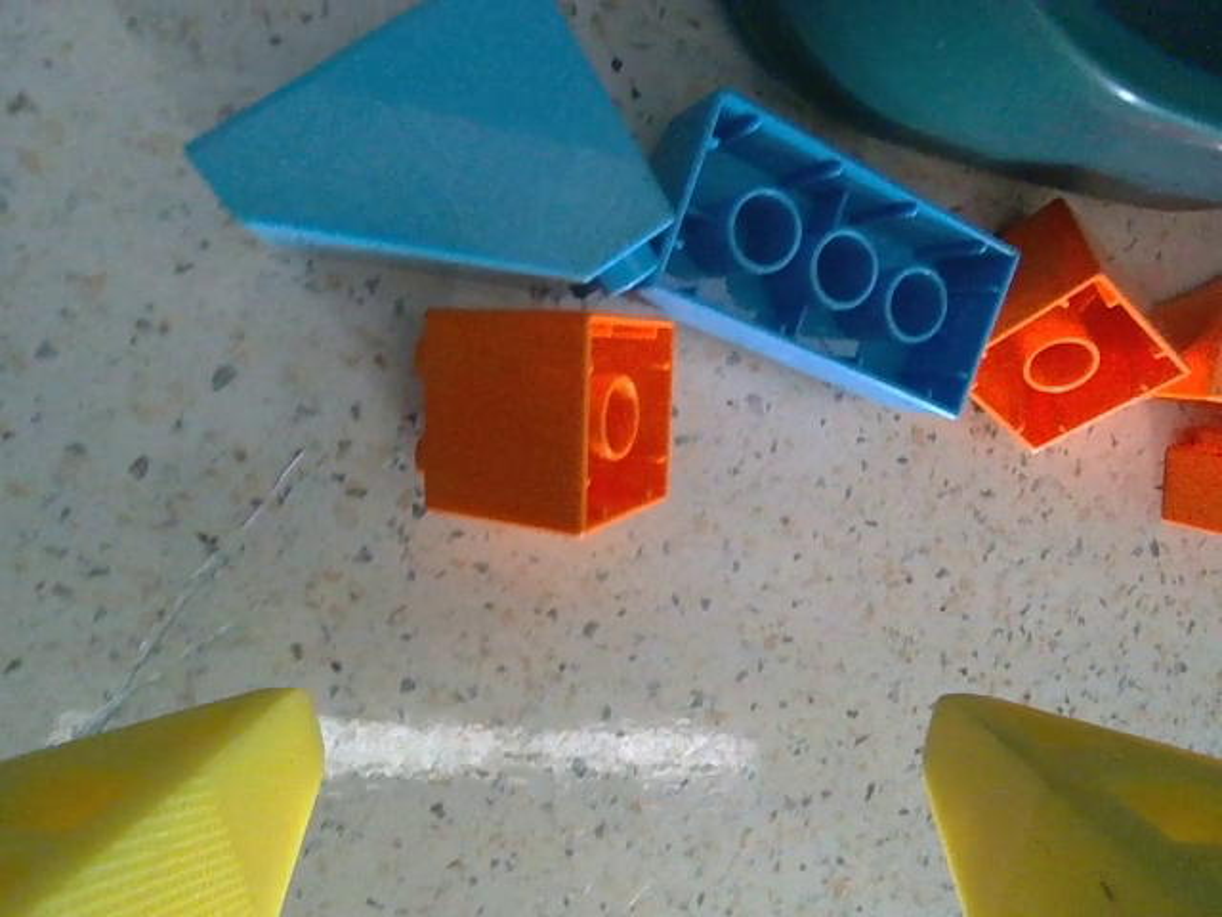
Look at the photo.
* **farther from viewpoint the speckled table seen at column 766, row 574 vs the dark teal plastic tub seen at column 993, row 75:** speckled table
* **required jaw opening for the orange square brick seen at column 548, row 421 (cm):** 4.1
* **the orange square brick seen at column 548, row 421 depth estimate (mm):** 106
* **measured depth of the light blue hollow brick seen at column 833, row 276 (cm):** 12.7
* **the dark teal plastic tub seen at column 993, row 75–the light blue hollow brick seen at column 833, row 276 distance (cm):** 4.1
